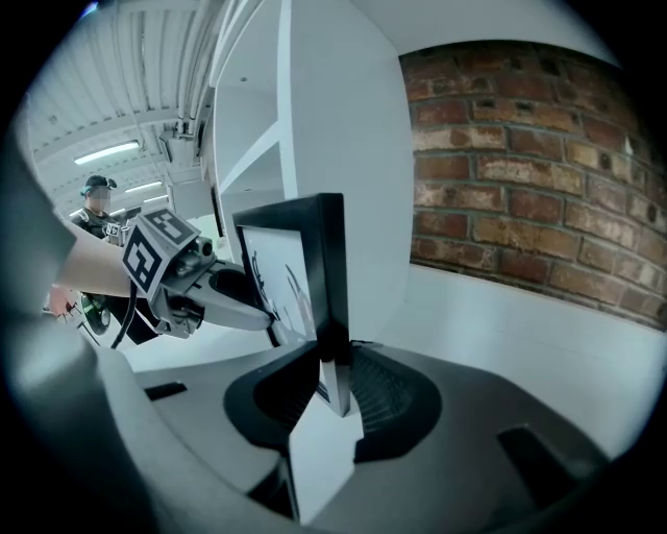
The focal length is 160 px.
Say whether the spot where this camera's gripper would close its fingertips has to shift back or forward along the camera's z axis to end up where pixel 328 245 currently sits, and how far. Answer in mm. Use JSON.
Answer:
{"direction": "back", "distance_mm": 24}

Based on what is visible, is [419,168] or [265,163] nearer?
[265,163]

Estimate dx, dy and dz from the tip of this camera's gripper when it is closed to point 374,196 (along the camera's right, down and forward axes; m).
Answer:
(0.049, -0.121, 0.041)

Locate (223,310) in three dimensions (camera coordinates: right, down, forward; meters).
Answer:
(-0.112, 0.047, 0.138)

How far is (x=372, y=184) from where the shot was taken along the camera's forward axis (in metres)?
0.141

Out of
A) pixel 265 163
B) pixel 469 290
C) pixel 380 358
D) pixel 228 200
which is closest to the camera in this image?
pixel 380 358

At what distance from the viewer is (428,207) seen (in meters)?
0.294

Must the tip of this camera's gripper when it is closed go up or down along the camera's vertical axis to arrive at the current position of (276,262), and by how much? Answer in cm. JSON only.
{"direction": "up", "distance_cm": 5.5}

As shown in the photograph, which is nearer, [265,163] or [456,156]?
[265,163]

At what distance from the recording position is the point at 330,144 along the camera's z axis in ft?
0.313

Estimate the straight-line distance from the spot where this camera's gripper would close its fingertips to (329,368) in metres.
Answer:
0.027

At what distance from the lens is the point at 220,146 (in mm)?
222

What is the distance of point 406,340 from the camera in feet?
0.701

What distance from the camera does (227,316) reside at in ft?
0.467

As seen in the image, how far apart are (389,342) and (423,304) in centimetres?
11.8

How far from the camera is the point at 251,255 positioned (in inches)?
5.94

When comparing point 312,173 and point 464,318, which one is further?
point 464,318

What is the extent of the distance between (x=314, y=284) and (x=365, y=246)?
0.077 metres

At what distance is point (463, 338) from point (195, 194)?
8.584ft

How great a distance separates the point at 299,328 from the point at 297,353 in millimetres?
44

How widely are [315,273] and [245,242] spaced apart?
10.6cm

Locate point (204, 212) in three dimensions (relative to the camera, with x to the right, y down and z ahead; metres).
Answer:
(-1.687, -0.685, 1.678)

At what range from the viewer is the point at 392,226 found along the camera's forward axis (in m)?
0.191

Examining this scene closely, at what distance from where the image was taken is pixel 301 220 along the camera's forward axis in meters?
0.088

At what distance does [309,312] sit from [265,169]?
152mm

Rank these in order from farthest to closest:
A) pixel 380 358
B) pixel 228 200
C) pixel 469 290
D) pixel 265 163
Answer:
pixel 228 200
pixel 469 290
pixel 265 163
pixel 380 358

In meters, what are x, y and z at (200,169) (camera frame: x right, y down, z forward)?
(-2.281, -1.635, 1.983)
